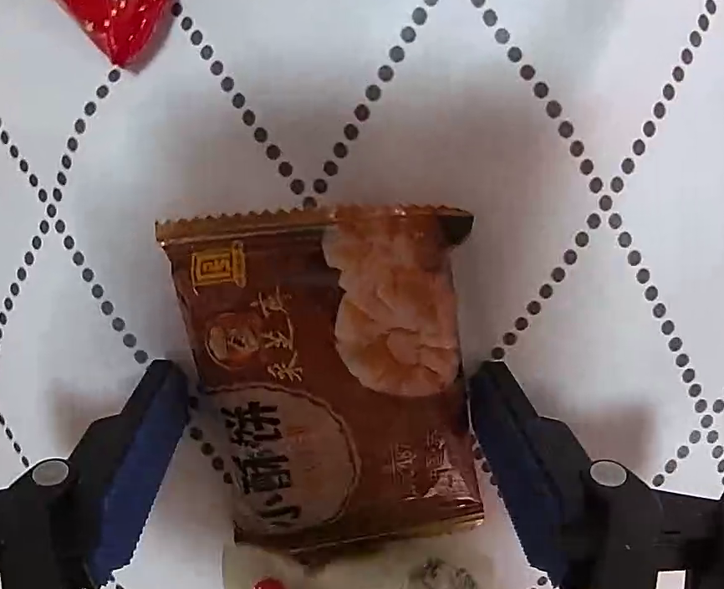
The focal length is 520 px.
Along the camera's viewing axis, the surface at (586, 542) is 6.8 cm out.
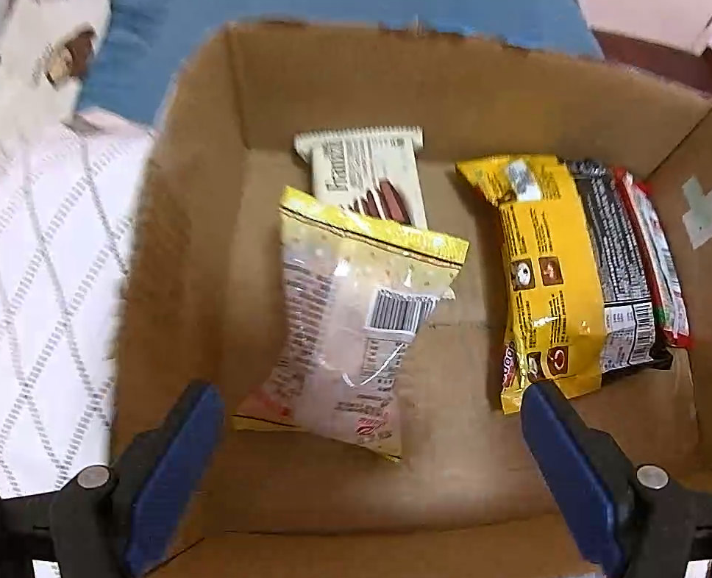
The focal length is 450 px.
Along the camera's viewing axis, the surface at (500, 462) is 22.1 cm out.
